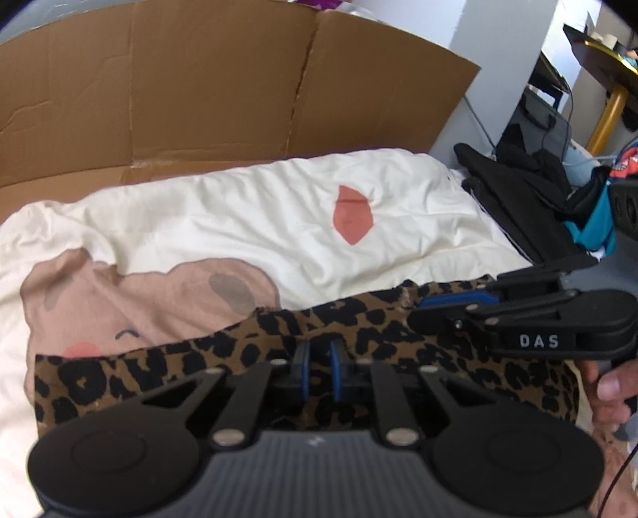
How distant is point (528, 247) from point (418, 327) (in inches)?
10.63

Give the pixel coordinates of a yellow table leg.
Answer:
(606, 119)

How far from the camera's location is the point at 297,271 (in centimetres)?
22.0

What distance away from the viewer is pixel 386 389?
0.262 ft

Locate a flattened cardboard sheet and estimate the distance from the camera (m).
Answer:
(199,99), 0.282 m

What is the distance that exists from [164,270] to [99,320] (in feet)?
0.20

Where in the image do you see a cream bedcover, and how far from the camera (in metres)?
(247,207), 0.255 metres

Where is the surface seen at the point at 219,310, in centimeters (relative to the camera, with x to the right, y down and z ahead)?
(-6.4, 2.2, 18.2)

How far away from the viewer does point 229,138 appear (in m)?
0.33

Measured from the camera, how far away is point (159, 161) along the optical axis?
320 mm

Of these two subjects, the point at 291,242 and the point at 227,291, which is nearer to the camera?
the point at 227,291

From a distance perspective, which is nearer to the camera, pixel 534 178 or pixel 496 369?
pixel 496 369

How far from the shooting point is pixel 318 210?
28.2cm

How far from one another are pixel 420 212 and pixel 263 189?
18.0 cm

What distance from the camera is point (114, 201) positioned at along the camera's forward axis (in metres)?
0.20

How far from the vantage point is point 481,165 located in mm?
398

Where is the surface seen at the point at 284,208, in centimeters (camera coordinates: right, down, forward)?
(-3.1, -6.5, 27.0)

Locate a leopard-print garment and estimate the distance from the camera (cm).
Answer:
[167,370], 13.6 cm

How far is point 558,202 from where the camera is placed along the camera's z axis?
0.43 m

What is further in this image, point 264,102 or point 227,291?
point 264,102

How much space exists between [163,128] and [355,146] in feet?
0.86
